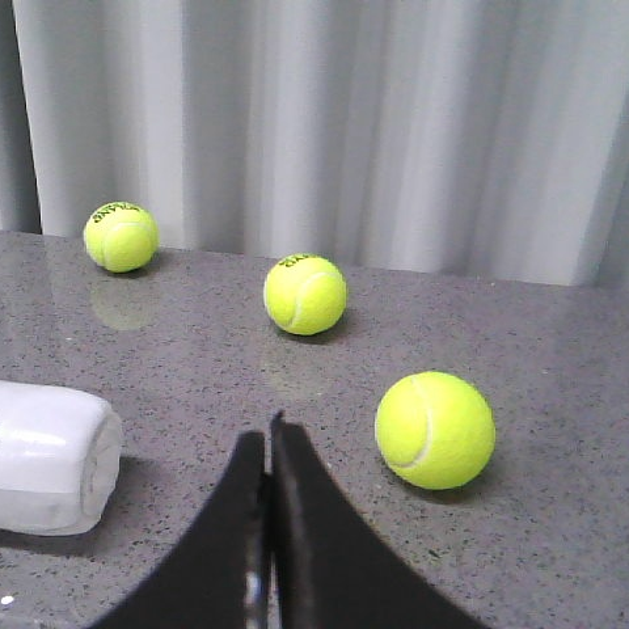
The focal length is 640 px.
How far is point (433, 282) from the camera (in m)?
0.639
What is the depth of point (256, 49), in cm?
61.6
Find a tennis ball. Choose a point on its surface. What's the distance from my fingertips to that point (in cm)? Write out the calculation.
Where the fingertips would meet: at (277, 476), depth ~ 11.7 cm
Tennis ball: at (435, 426), depth ~ 35.0 cm
Forward = object depth - fingertip depth = 35.0 - 11.7 = 23.3 cm
Right of the fingertips ~ 9.2 cm
Down from the fingertips ~ 3.7 cm
Straight-line distance = sqrt(forward**2 + right**2 + down**2) = sqrt(23.3**2 + 9.2**2 + 3.7**2) = 25.3 cm
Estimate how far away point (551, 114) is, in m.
0.598
